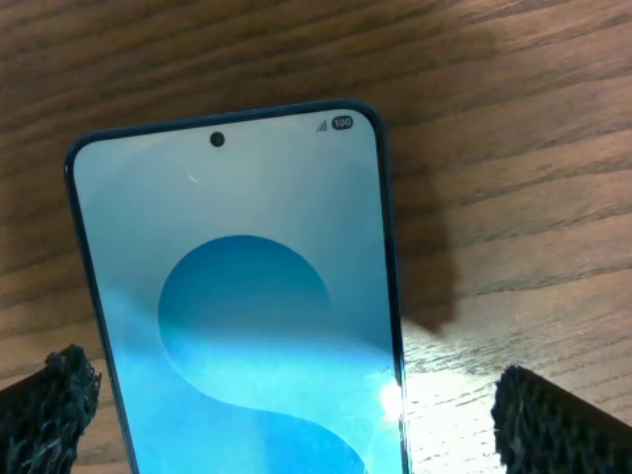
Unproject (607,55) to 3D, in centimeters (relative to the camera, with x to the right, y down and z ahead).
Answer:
(7.0, -4.4, 10.6)

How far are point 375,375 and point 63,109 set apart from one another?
105 millimetres

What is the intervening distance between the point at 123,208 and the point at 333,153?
53mm

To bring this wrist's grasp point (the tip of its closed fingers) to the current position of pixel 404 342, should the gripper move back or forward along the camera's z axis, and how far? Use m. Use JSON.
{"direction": "forward", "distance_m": 0.024}

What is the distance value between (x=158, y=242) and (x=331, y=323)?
4.7cm

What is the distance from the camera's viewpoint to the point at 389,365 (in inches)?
4.32

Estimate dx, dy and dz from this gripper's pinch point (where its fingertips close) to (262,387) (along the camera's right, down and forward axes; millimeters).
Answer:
(-8, 5, 15)

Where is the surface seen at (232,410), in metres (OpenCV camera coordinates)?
(-0.022, 0.046, 0.112)

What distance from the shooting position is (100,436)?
0.123 metres

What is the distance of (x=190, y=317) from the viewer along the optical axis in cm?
10.7

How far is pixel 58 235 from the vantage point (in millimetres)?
111

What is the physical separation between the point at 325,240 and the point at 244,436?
0.058 metres

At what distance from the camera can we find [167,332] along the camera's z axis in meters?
0.107

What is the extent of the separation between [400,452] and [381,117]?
88mm

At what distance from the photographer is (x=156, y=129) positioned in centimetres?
9.9

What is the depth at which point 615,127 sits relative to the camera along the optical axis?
0.357ft

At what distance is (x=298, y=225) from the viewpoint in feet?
0.337

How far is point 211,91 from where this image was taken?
0.105 meters

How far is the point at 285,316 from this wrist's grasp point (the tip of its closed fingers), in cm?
1.8

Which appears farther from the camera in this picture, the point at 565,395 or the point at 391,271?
the point at 391,271

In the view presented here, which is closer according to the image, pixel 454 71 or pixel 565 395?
pixel 565 395

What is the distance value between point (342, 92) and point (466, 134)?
1.29 inches

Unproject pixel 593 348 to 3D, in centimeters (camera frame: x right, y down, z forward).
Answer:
(7.6, 3.0, 12.0)

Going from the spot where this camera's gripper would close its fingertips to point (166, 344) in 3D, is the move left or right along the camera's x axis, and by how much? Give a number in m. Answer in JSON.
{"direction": "left", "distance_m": 0.033}

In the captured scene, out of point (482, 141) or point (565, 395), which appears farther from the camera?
point (482, 141)
